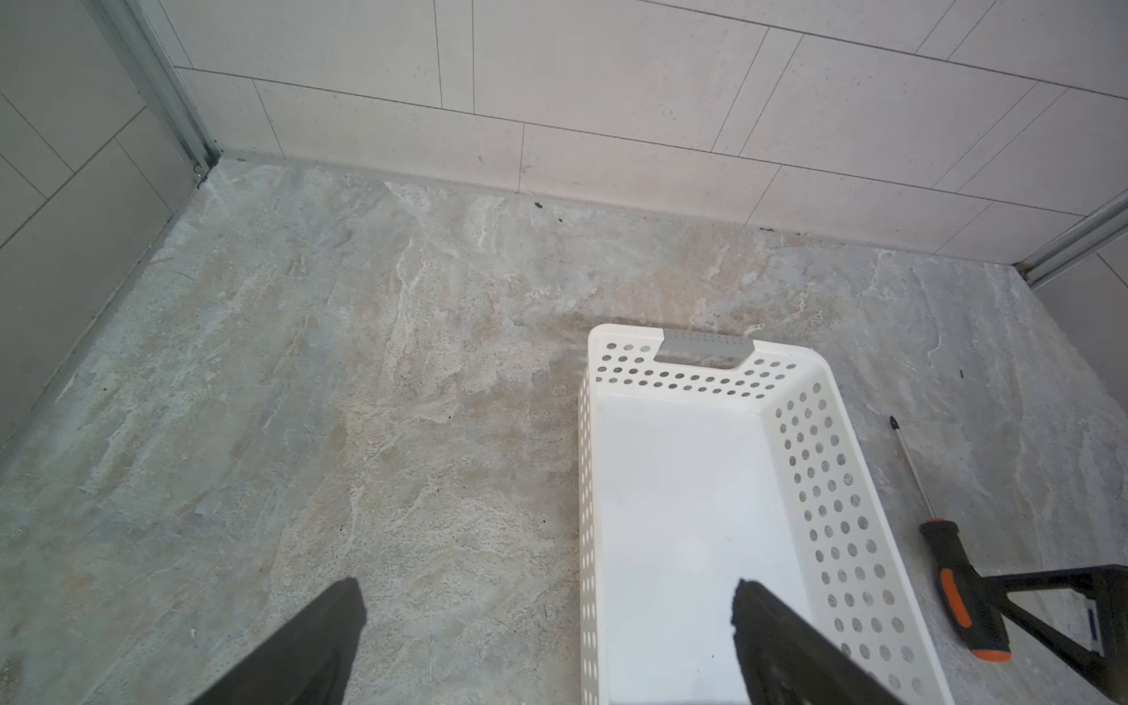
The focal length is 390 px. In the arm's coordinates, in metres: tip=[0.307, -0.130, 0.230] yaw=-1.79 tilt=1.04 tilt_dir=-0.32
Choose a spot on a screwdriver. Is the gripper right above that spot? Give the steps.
Screwdriver: at (977, 620)
Where the gripper would land: (506, 612)
Error right in the image ≈ 0.370 m
Error up in the image ≈ -0.008 m
Image right, in the arm's axes = (cos(yaw), sin(yaw)) = (cos(-1.79), sin(-1.79)) = (-0.217, -0.976)
Image up, in the arm's axes = (-sin(yaw), cos(yaw)) = (0.976, -0.217)
Move = error right × image right + error up × image up = 0.370 × (-0.217, -0.976) + (-0.008) × (0.976, -0.217) = (-0.088, -0.359) m
Goal = tip + move = (0.307, -0.130) + (-0.088, -0.359) = (0.219, -0.489) m
Length of the move = √((-0.088)² + (-0.359)²) = 0.370 m
Lined up (within 0.02 m)? 0.370 ≥ 0.02, so no
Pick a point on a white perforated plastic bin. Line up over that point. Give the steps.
White perforated plastic bin: at (726, 486)
Where the gripper would land: (506, 612)
Error right in the image ≈ 0.188 m
Error up in the image ≈ 0.088 m
Image right, in the arm's axes = (cos(yaw), sin(yaw)) = (cos(-1.79), sin(-1.79)) = (-0.217, -0.976)
Image up, in the arm's axes = (-sin(yaw), cos(yaw)) = (0.976, -0.217)
Move = error right × image right + error up × image up = 0.188 × (-0.217, -0.976) + 0.088 × (0.976, -0.217) = (0.045, -0.203) m
Goal = tip + move = (0.307, -0.130) + (0.045, -0.203) = (0.352, -0.333) m
Length of the move = √(0.045² + (-0.203)²) = 0.208 m
Already lined up (within 0.02 m)? 0.208 ≥ 0.02, so no
